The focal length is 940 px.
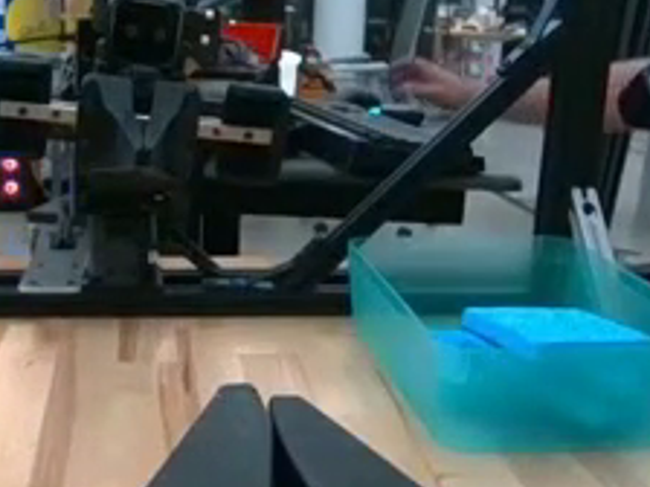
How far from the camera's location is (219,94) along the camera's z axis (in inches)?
25.82

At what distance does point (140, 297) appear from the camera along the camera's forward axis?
0.617 metres

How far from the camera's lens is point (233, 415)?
0.097 meters

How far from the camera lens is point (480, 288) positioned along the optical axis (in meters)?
0.672

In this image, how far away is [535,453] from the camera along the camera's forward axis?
0.476 m

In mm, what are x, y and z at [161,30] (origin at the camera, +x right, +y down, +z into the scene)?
(-93, -119, 521)

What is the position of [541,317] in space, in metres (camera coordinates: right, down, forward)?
(0.129, 0.046, 0.599)

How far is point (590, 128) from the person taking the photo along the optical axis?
720 mm

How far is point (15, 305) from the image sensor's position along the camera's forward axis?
58.7cm

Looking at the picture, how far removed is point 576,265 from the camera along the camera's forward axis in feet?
2.209

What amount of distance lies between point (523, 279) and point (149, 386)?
29.4cm

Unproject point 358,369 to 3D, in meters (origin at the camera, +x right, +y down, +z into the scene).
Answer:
(0.017, 0.073, 0.550)

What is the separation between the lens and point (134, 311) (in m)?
0.610
